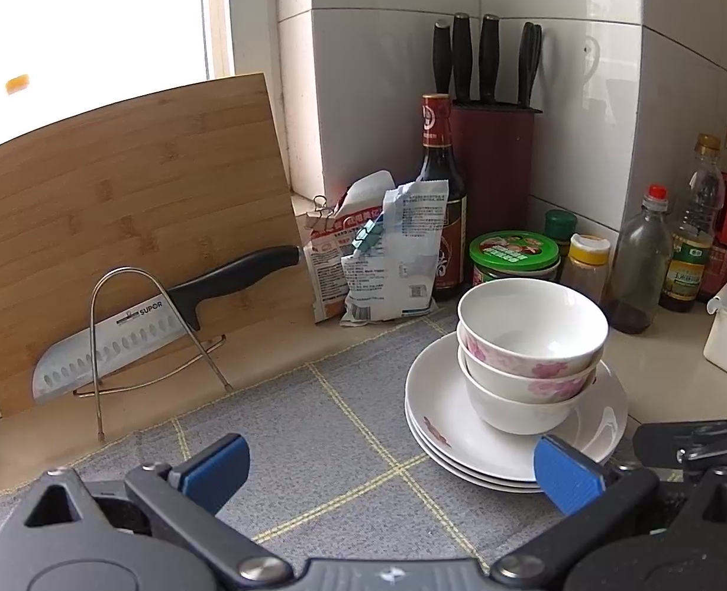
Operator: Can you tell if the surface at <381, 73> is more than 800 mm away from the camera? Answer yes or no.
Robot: no
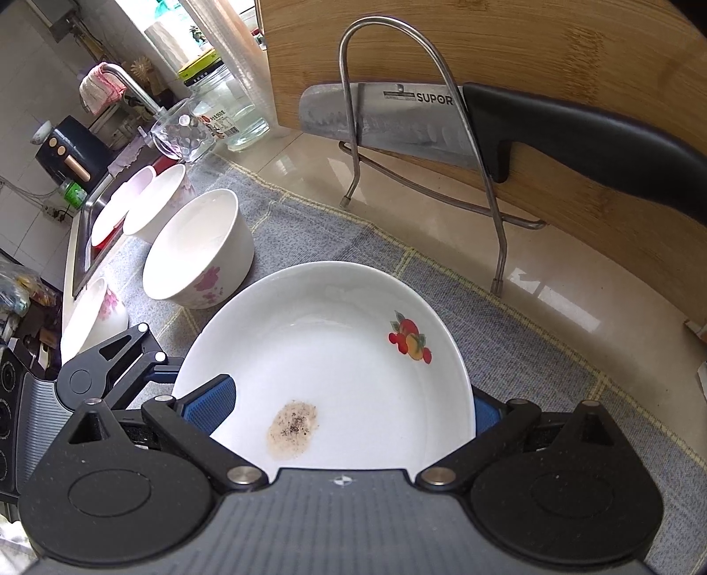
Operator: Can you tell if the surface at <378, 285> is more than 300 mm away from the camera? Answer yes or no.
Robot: no
